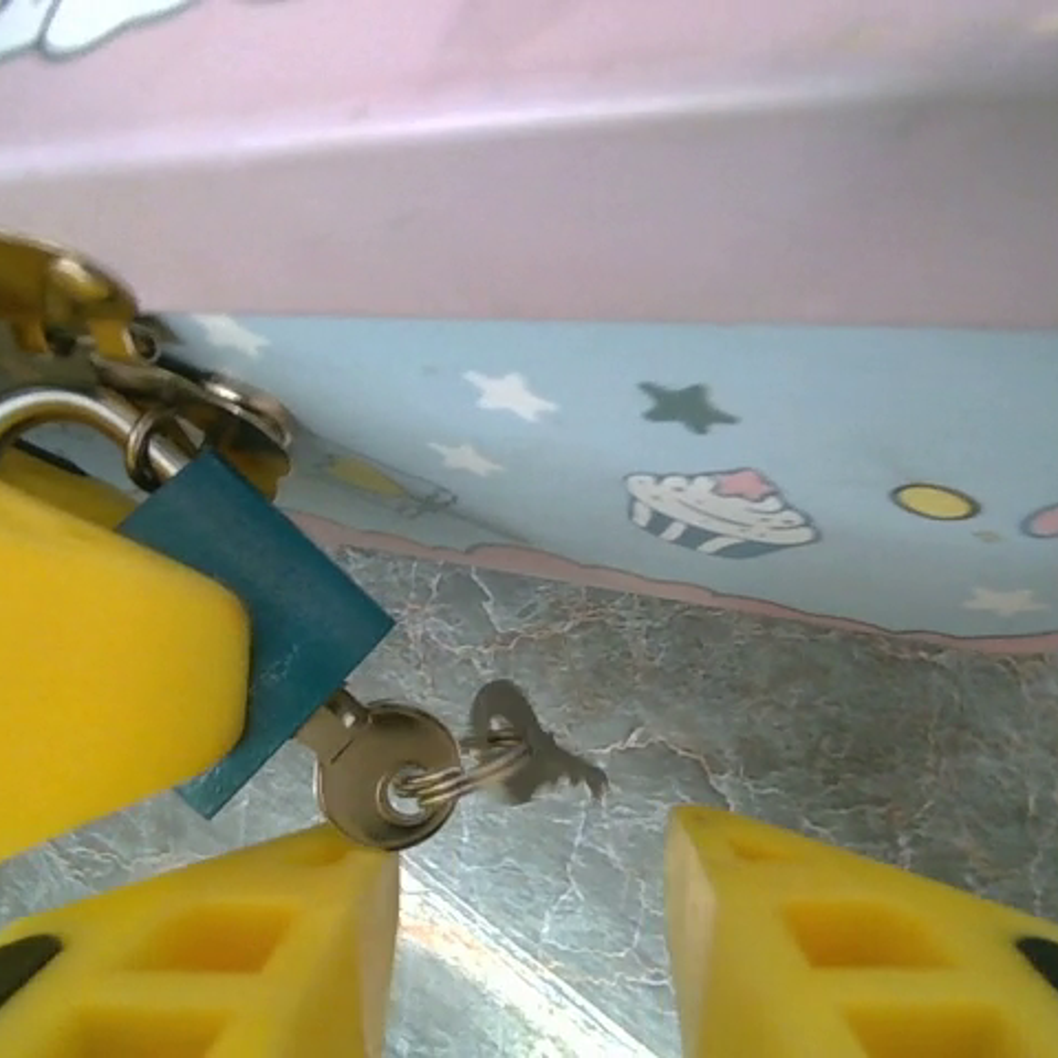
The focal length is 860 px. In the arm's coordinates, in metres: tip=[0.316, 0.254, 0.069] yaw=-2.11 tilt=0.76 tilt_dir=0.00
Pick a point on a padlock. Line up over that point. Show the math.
Padlock: at (206, 519)
Going straight down, the gripper lands at: (671, 792)
Error right in the image: about -0.017 m
Error up in the image: about 0.033 m
Image right, in the arm's axes = (cos(yaw), sin(yaw)) = (cos(-2.11), sin(-2.11)) = (-0.513, -0.858)
Image up, in the arm's axes = (-sin(yaw), cos(yaw)) = (0.858, -0.513)
Move = error right * image right + error up * image up = -0.017 * (-0.513, -0.858) + 0.033 * (0.858, -0.513) = (0.037, -0.002) m
New position = tip + move = (0.316, 0.254) + (0.037, -0.002) = (0.353, 0.252) m
Length of the move = sqrt(0.037^2 + (-0.002)^2) = 0.037 m
Already lined up (within 0.02 m)? 0.037 >= 0.02, so no
